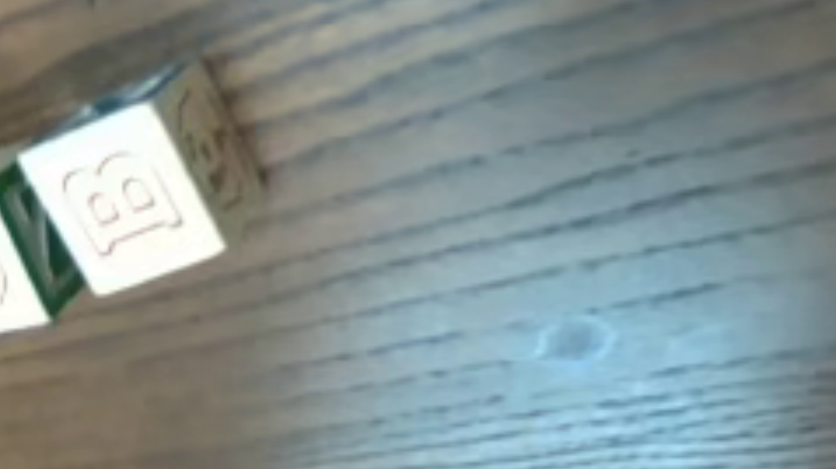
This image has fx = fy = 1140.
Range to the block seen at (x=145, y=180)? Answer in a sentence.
The distance from the camera to the block seen at (x=145, y=180) is 20.1 cm.
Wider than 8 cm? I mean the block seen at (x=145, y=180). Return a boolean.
false
